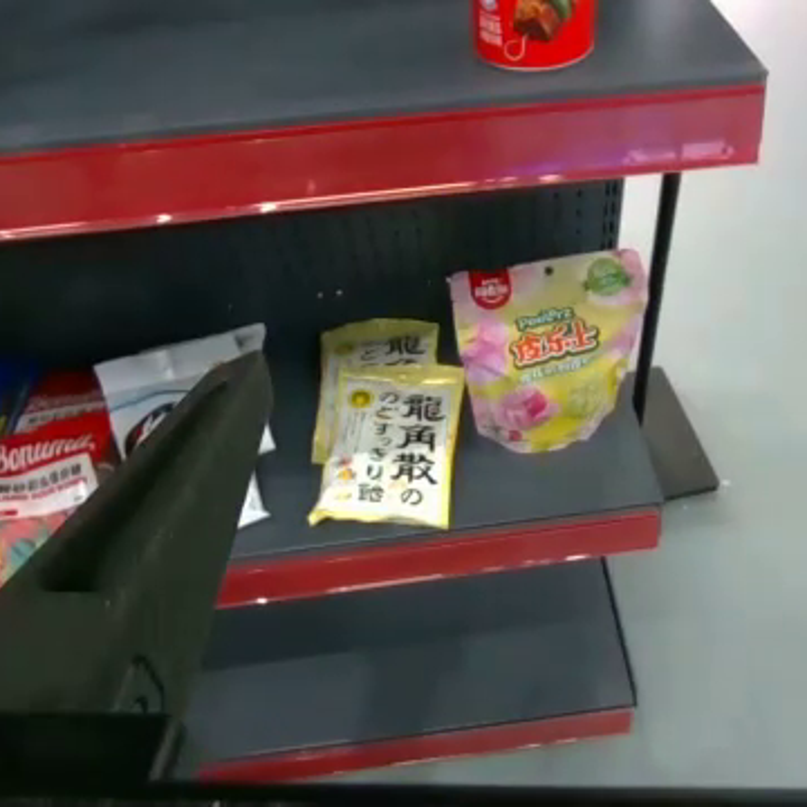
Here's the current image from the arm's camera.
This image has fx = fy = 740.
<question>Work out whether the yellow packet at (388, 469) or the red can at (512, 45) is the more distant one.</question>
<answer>The yellow packet.</answer>
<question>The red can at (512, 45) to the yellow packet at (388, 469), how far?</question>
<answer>43.2 centimeters.</answer>
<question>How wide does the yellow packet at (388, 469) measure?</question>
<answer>12.2 centimeters.</answer>
